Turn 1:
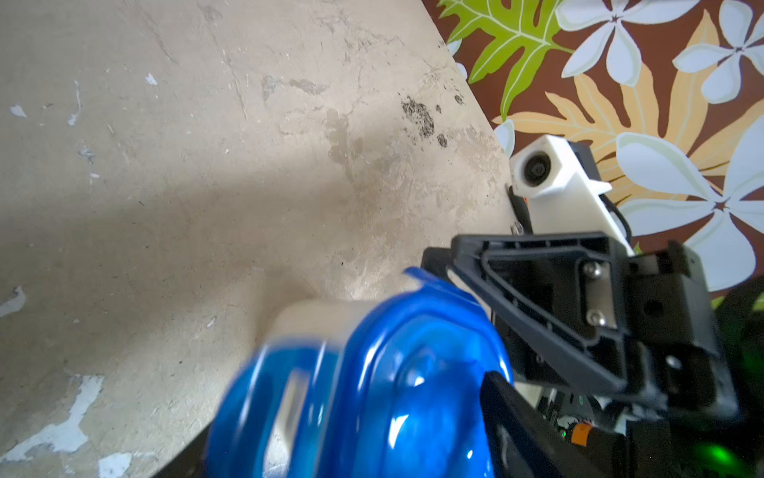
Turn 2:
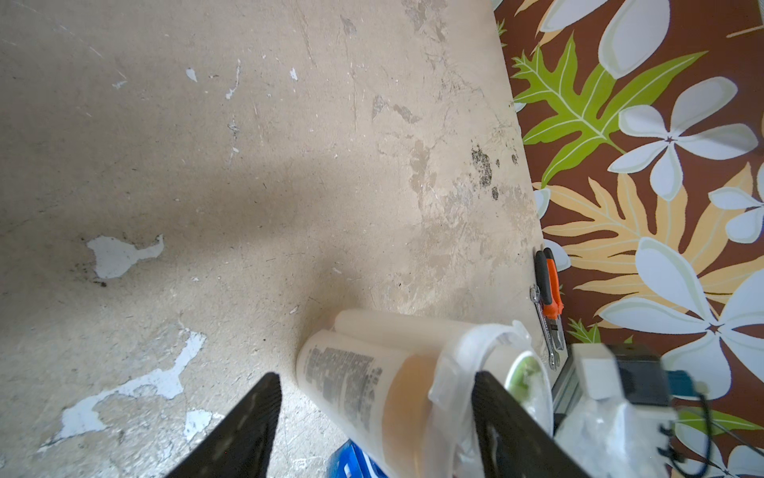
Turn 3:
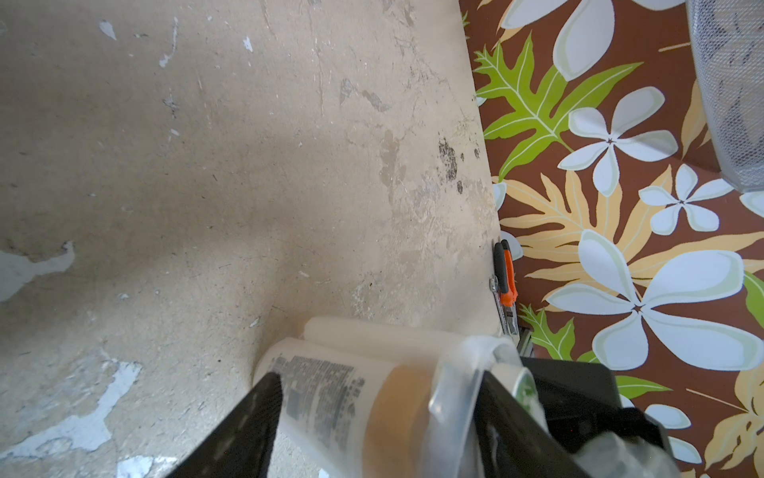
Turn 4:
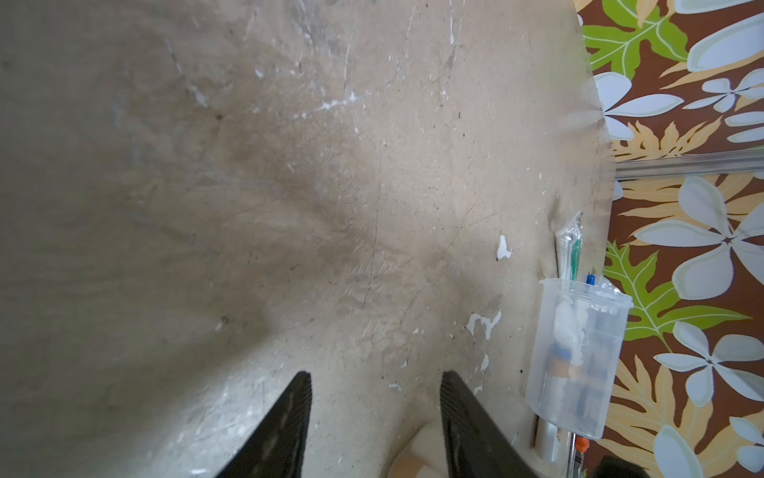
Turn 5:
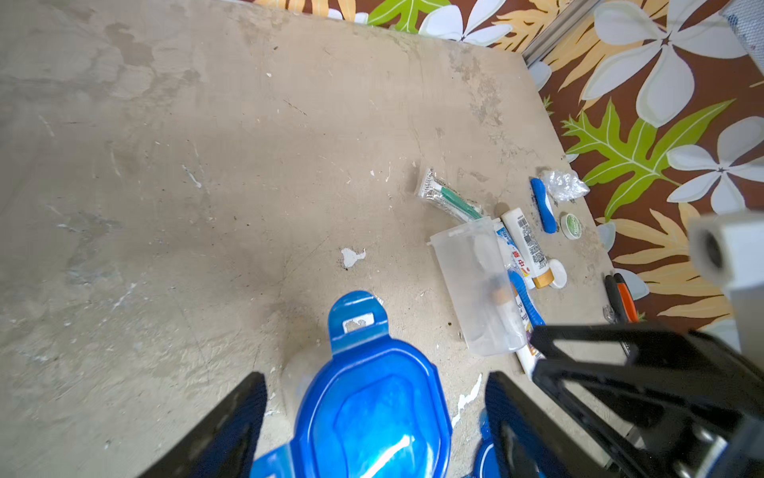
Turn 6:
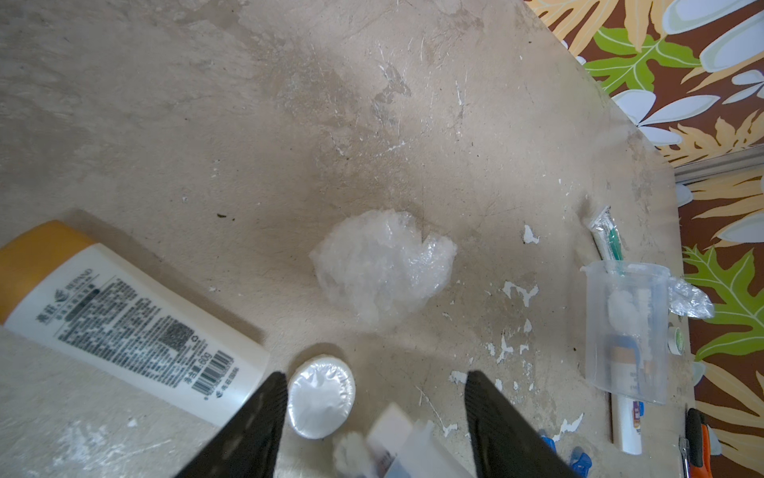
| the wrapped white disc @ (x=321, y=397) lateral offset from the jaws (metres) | left by 0.040 |
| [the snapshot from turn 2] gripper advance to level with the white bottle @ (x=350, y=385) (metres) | 0.030 |
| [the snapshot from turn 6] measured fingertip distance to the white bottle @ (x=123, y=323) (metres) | 0.122 |
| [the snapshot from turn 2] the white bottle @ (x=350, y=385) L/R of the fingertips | left |
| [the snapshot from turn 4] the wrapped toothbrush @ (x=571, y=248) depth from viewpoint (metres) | 0.336 |
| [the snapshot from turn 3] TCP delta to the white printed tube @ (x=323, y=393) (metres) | left by 0.026, down by 0.028, forward by 0.017 |
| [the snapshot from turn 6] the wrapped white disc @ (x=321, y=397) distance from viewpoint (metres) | 0.181 |
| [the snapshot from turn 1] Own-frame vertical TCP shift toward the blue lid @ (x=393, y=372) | up |
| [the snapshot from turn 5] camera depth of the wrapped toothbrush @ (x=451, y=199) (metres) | 0.368 |
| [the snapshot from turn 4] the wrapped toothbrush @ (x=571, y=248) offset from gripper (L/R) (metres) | right by 0.240 |
